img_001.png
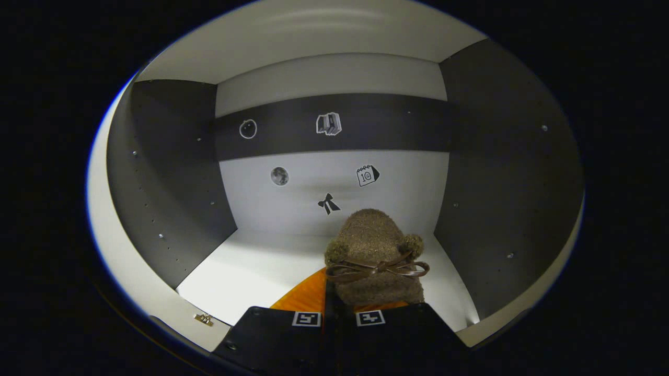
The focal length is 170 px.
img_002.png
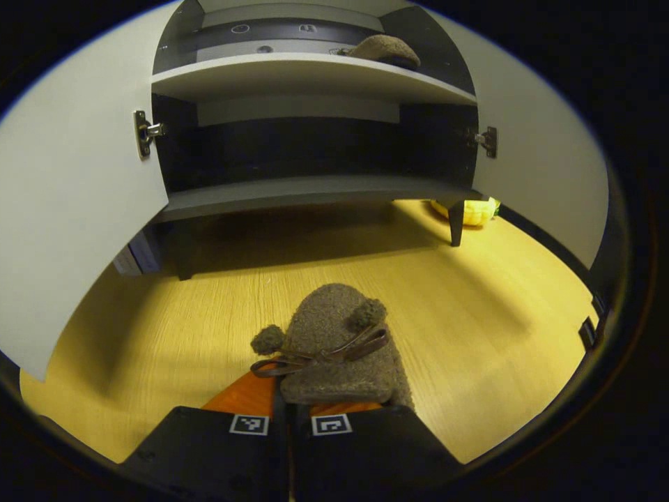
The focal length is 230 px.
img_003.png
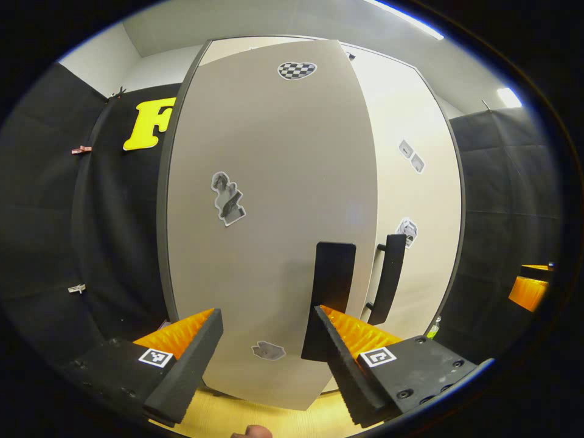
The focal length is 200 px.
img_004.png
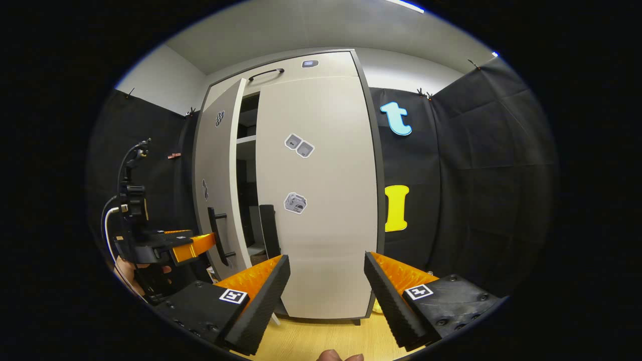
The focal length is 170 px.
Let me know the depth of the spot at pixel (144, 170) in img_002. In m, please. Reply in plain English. 0.140 m from the camera.
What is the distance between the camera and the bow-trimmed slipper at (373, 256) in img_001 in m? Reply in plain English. About 0.114 m.
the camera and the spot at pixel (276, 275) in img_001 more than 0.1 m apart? yes
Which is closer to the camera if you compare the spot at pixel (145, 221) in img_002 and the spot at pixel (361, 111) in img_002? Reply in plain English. The spot at pixel (145, 221) in img_002 sits closer.
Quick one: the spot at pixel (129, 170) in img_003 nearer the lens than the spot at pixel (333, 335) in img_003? no
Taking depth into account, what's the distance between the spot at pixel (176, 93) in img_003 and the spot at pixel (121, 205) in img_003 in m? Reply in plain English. Close to 0.648 m.
